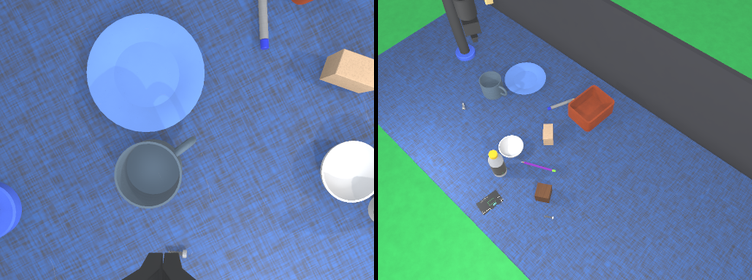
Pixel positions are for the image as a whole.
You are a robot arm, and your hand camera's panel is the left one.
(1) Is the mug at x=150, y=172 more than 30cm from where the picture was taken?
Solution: Yes.
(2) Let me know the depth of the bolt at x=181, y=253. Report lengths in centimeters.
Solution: Approximately 47.6cm.
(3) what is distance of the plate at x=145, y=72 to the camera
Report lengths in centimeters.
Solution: 46.8cm from the camera.
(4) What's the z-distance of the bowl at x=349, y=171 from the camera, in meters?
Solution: 0.478m.
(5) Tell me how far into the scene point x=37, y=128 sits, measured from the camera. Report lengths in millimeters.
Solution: About 474mm.
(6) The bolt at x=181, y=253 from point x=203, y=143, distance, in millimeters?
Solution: Looks like 181mm.
